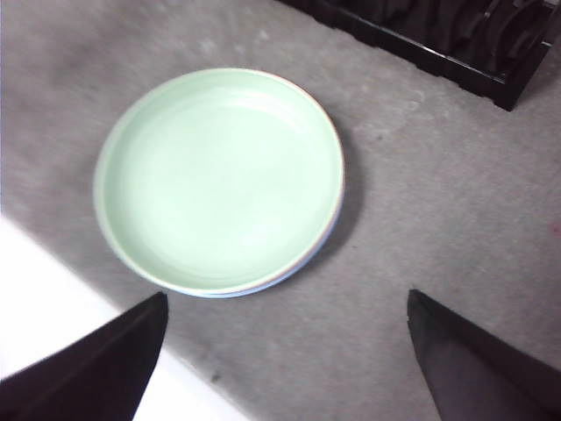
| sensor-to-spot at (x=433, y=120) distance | 36.2 cm |
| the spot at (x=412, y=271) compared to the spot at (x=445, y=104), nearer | the spot at (x=412, y=271) |
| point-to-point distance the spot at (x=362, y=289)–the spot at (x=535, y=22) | 28.6 cm |
